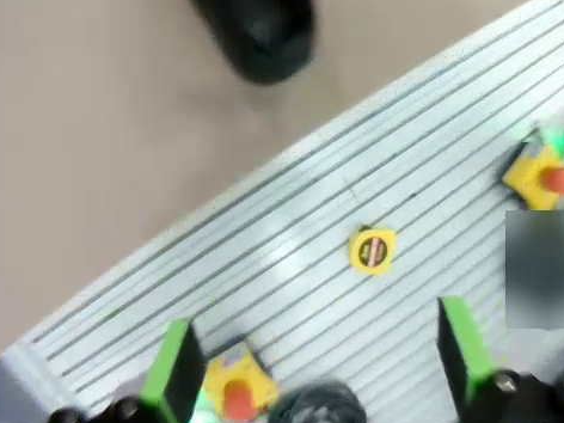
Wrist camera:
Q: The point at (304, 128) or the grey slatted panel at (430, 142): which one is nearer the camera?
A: The point at (304, 128)
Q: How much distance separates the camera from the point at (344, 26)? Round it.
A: 36 centimeters
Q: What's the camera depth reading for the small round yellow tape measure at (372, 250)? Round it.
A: 53 centimeters
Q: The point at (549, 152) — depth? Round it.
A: 52 centimeters
